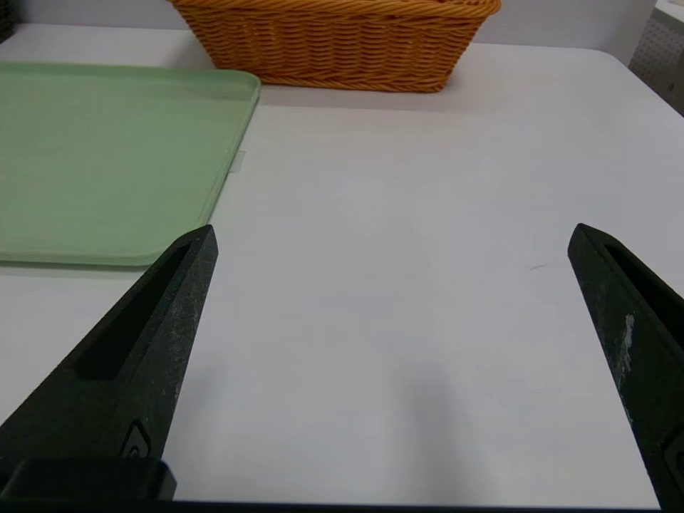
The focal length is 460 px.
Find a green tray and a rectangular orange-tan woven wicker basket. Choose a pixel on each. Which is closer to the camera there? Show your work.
Green tray: pixel (60, 159), depth ≈ 33.6 cm
Rectangular orange-tan woven wicker basket: pixel (380, 45), depth ≈ 40.3 cm
Depths: 33.6 < 40.3
Answer: green tray
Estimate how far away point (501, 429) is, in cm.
19.7
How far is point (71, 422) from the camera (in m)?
0.06
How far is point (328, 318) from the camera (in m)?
0.24
